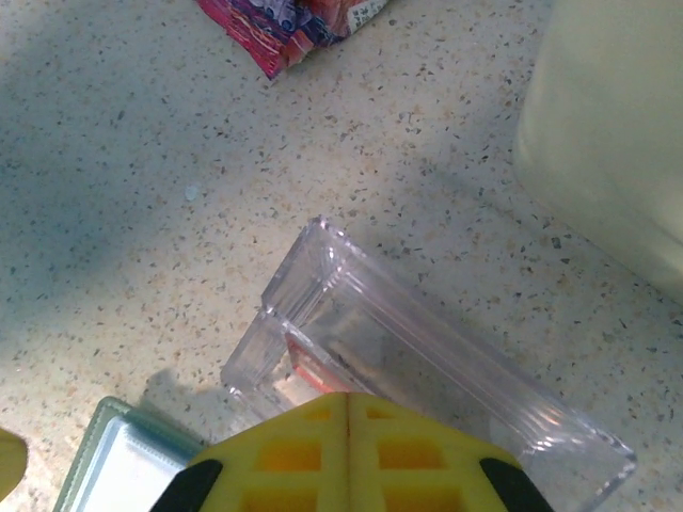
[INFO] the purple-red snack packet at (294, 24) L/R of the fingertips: left
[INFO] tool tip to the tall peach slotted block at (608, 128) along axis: 3.0 cm
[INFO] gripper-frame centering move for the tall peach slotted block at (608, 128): right by 5.9 cm, then up by 5.7 cm
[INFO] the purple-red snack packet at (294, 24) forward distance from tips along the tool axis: 12.6 cm
